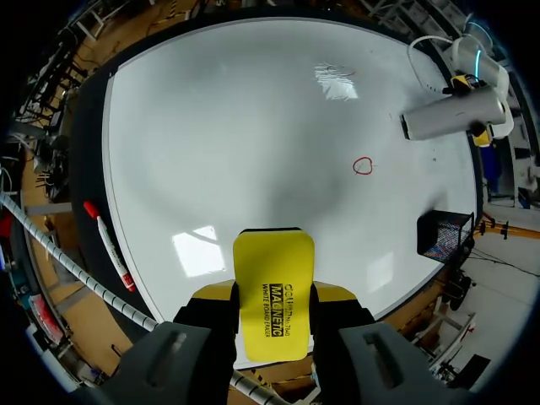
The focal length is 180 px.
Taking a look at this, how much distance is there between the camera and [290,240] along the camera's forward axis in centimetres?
9.5

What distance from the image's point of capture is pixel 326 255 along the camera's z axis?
21.6 cm

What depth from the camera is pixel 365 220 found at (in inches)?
8.69

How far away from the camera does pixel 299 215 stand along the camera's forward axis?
0.208m

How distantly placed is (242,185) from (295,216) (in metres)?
0.071

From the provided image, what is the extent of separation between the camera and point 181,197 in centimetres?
18.8

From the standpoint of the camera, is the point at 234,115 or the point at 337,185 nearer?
the point at 234,115

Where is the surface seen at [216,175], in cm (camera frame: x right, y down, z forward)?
(-6.6, -3.5, 19.2)

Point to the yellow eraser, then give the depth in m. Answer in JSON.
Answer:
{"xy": [273, 291], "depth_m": 0.093}

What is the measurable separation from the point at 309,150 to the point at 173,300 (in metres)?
0.269

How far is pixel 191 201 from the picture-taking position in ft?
0.624

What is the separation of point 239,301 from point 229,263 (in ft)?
0.371

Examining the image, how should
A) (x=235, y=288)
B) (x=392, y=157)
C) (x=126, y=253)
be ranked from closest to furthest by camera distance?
1. (x=235, y=288)
2. (x=126, y=253)
3. (x=392, y=157)

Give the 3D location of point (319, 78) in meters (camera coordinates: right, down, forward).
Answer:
(0.064, -0.184, 0.200)

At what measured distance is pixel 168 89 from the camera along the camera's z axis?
6.85 inches

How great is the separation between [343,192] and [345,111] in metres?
0.115

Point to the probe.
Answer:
(447, 118)

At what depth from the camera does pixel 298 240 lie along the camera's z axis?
95 mm

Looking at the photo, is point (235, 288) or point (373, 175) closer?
point (235, 288)
